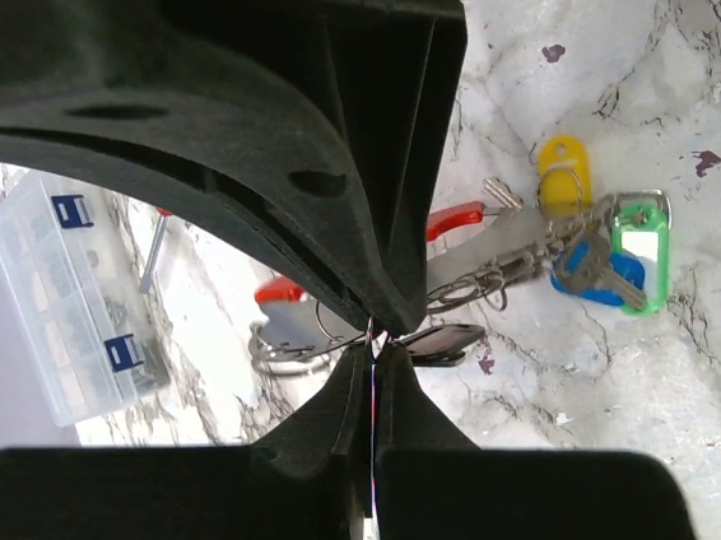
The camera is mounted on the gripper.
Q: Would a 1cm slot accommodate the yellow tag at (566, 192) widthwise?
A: no
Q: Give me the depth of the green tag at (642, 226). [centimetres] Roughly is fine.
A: 21cm
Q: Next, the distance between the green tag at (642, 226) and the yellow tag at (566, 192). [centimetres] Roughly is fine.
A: 4cm
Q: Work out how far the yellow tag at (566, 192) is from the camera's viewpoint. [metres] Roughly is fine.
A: 0.22m
